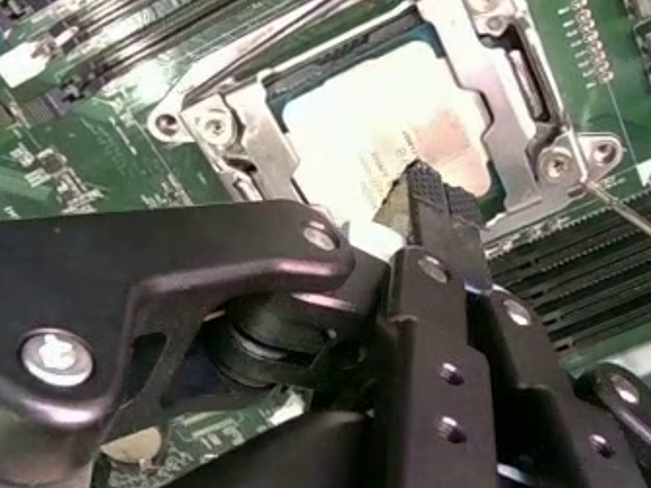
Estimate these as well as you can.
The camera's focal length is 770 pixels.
Query: Hey, which is nearer the camera, the point at [447, 434] or the point at [103, 26]?
Result: point at [447, 434]
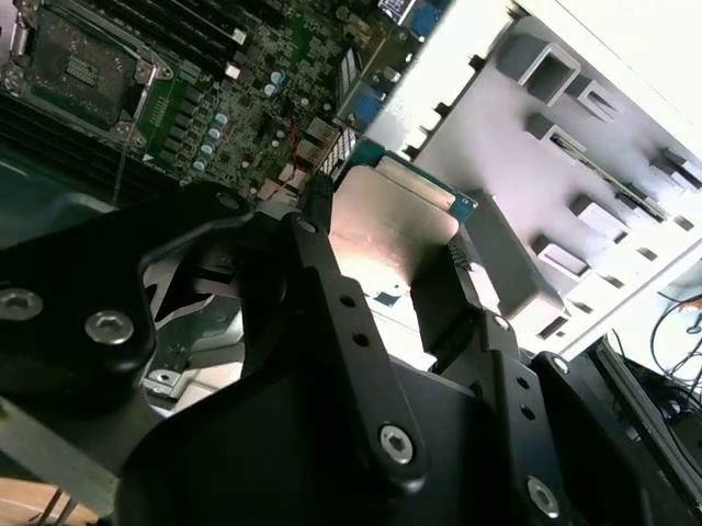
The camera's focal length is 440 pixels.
Query: Hey, which is nearer the camera, the point at [215, 123] or the point at [691, 402]?
Result: point at [215, 123]
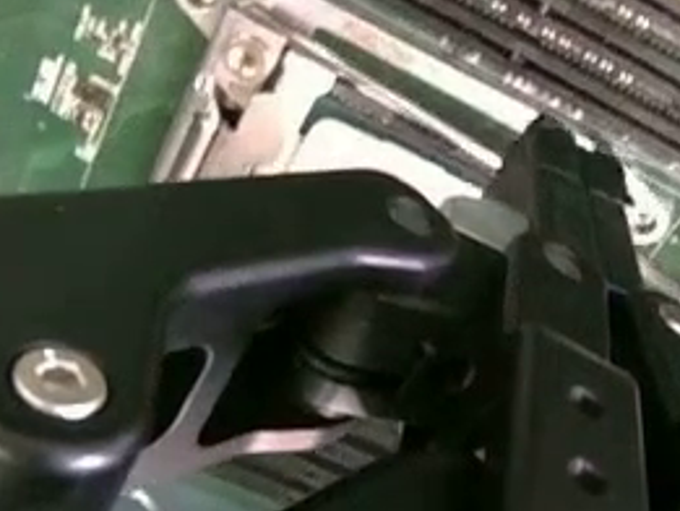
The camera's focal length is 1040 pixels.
Query: Hey, which is nearer the camera, the point at [45, 306] or the point at [670, 387]?
Result: point at [45, 306]
